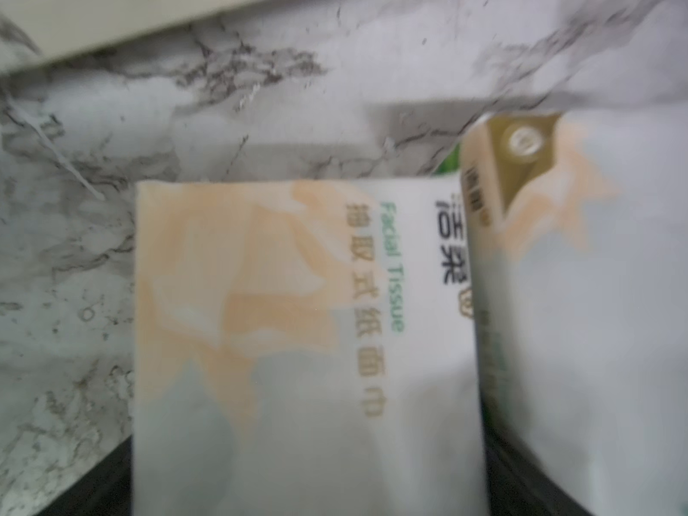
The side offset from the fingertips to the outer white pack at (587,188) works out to 6.6 cm to the right.
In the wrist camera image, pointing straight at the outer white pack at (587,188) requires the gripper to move up.
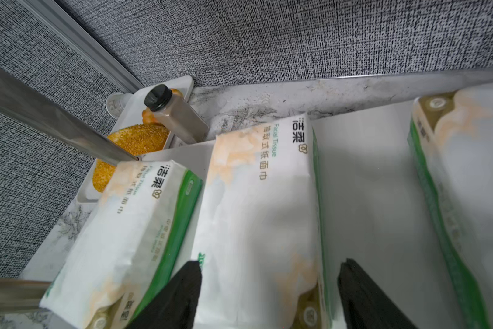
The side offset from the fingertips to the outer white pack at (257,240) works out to 0.8 cm to the left.
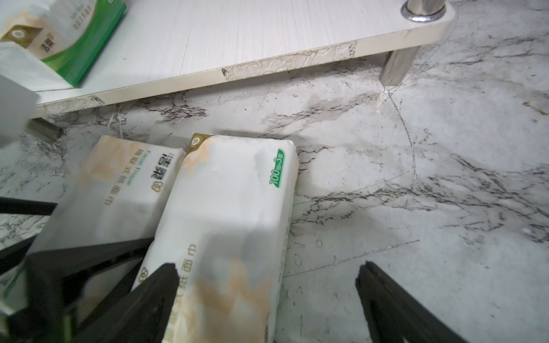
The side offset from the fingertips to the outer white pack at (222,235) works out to 2.9 cm to the left.
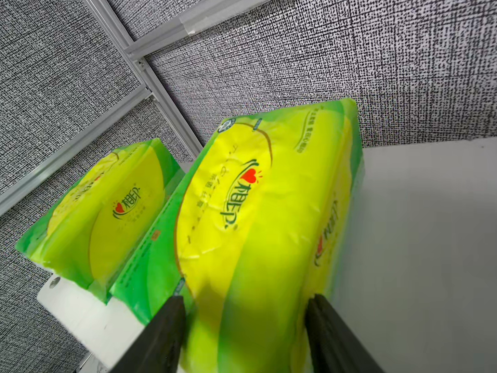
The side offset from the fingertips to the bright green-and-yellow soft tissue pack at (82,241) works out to 12.8 cm to the left.
